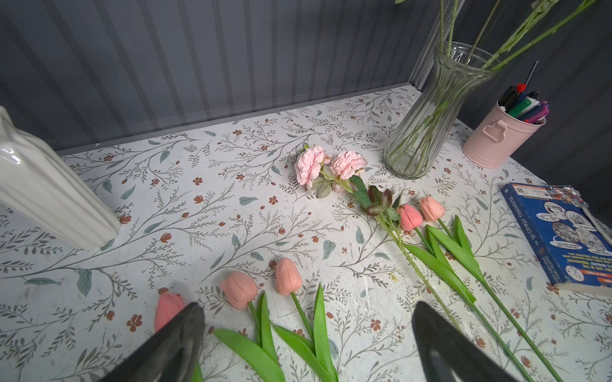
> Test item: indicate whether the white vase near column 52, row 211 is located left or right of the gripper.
left
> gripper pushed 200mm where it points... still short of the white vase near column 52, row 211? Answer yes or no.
no
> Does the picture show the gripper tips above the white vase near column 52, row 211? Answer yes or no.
no
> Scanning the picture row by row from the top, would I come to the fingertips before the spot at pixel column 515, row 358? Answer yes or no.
yes
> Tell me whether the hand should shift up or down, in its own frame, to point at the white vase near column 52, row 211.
down
